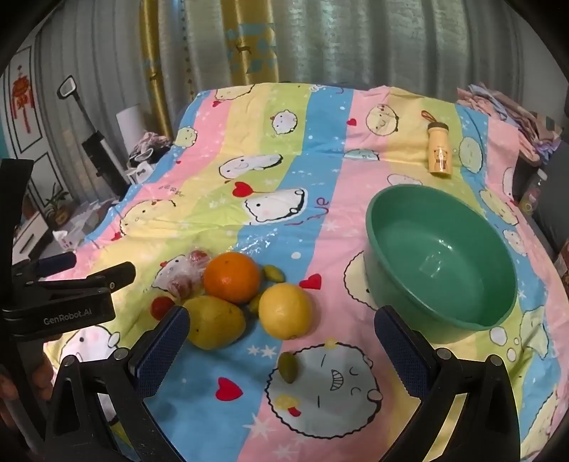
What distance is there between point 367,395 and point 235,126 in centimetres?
70.9

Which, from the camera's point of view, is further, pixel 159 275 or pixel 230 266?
pixel 159 275

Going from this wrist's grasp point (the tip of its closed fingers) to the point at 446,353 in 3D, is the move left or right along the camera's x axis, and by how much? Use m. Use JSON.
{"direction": "right", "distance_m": 0.062}

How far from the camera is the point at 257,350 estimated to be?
8.14 inches

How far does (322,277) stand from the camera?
0.266m

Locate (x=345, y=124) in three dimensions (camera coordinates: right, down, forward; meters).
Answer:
(0.170, -0.325, 0.518)

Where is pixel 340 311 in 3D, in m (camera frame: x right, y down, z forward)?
(0.064, 0.075, 0.228)

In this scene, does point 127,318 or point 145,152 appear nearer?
point 127,318

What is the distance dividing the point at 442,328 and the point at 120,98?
1714 millimetres

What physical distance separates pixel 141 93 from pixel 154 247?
4.114 feet

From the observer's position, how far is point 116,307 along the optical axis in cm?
24.7

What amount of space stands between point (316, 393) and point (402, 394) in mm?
81

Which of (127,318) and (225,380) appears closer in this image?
(225,380)

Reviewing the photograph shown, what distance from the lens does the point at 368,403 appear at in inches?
5.62

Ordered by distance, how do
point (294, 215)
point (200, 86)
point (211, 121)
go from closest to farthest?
point (294, 215)
point (211, 121)
point (200, 86)

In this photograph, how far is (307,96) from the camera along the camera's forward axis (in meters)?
0.532

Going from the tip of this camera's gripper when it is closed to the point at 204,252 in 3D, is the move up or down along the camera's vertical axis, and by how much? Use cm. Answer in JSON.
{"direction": "up", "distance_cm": 2.4}

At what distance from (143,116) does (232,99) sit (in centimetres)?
79.6

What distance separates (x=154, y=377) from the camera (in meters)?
0.062

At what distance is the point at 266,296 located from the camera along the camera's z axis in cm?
21.0

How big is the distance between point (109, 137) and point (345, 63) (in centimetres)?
155.5

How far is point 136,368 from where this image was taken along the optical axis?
55 mm

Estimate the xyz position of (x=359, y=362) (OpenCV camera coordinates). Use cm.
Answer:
(7.0, 11.0, 17.1)

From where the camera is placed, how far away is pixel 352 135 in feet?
1.730

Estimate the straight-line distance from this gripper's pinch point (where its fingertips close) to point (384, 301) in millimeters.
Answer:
113

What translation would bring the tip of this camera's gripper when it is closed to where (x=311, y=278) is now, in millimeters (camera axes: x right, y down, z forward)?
(35, 7, 138)

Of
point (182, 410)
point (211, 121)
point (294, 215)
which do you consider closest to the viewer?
point (182, 410)
